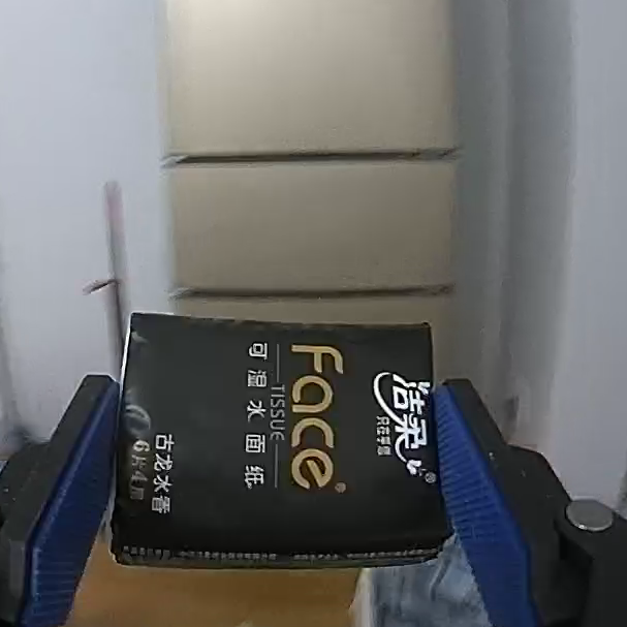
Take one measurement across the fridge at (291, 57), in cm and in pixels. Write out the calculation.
Actual span ≈ 50.5 cm
Edges: (165, 61), (450, 54)
Apparent span = √((450 − 165)² + (61 − 54)²) = 285 px
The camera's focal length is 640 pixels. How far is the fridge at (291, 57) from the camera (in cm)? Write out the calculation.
Distance = focal length × actual span ÷ apparent span = 640 × 50.5 ÷ 285 = 113.4 cm
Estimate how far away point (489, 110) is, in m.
1.572
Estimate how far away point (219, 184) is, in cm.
113.1
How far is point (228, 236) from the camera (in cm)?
114.6
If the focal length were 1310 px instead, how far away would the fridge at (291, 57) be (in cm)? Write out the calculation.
Distance = focal length × actual span ÷ apparent span = 1310 × 50.5 ÷ 285 = 232.1 cm
